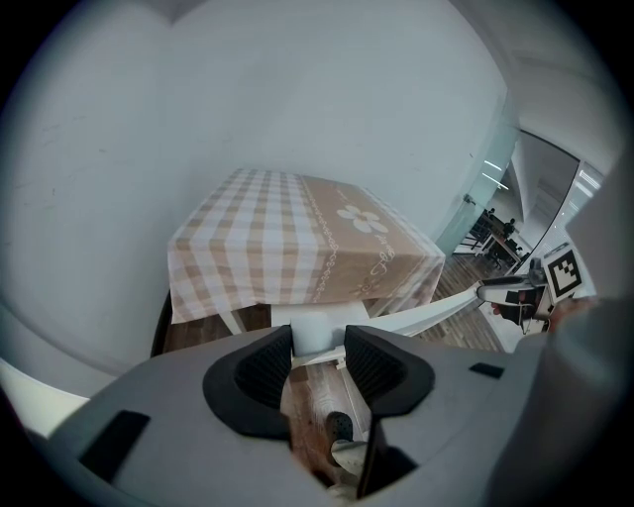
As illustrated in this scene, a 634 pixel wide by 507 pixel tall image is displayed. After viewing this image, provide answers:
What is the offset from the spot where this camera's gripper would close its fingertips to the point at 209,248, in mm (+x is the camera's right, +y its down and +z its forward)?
(-212, -63, 136)

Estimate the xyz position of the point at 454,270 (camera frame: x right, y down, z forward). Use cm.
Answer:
(223.6, 28.7, 193.6)

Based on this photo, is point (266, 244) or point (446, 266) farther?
point (446, 266)

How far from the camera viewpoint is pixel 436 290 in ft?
4.801

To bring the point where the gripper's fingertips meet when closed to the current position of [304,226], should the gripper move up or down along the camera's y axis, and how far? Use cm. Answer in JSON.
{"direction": "up", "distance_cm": 12.0}

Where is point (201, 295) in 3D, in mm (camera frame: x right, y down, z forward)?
(-281, 102, 302)

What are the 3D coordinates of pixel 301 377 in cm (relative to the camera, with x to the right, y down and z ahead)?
(-8.6, 67.3, 66.7)

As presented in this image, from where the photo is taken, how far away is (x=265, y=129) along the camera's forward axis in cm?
59.9

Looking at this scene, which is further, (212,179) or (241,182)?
(212,179)

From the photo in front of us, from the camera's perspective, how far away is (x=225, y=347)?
0.063 m

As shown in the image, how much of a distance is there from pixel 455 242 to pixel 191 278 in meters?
2.553

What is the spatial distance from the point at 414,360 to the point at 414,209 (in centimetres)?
146.9

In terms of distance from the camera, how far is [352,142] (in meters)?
0.732

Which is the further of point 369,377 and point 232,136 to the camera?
point 232,136

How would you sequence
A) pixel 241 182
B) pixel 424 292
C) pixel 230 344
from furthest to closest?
pixel 424 292
pixel 241 182
pixel 230 344

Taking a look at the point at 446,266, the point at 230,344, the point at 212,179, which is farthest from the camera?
the point at 446,266

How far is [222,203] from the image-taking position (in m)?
0.355

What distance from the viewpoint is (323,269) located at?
350 millimetres

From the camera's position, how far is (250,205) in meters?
0.377

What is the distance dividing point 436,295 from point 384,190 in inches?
52.48

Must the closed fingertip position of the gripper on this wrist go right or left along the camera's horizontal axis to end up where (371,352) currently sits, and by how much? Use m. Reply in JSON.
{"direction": "right", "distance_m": 0.022}

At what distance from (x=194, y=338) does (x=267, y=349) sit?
1.000 m

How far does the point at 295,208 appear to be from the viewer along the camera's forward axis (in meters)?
0.422

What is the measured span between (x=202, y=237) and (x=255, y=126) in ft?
2.264

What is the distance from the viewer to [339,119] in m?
0.636

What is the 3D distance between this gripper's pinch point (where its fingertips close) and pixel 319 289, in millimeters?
298

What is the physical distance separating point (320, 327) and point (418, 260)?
1.485 ft
